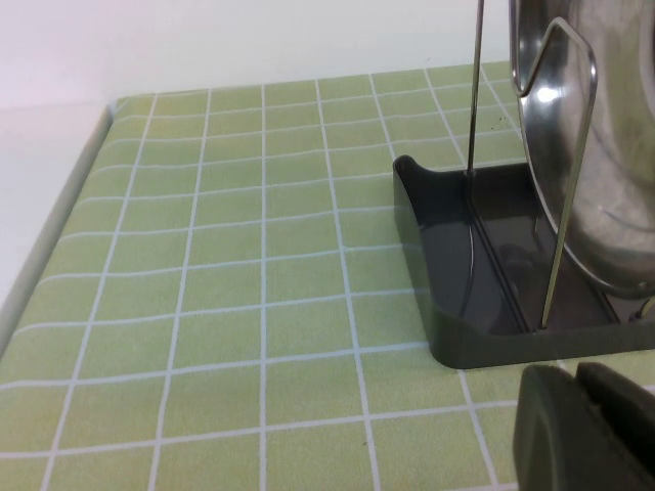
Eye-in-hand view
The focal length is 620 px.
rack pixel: column 466, row 297
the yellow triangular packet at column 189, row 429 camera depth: Yellow triangular packet not found.
